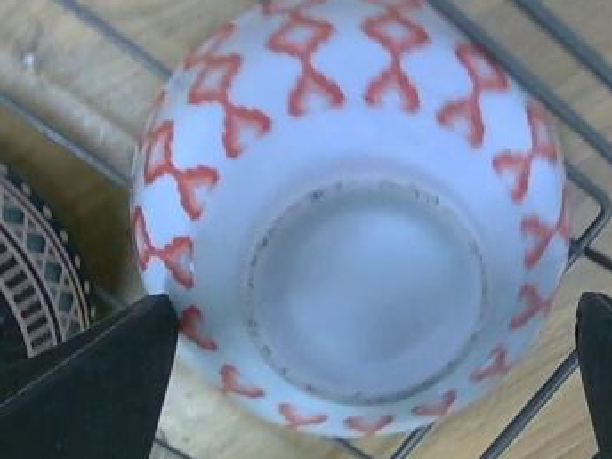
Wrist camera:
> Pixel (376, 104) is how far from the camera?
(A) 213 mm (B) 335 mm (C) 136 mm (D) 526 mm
C
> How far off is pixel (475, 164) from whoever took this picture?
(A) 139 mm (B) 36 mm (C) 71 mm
A
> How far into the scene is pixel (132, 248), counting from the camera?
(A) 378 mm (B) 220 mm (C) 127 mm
B
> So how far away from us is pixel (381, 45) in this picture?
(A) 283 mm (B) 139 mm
B
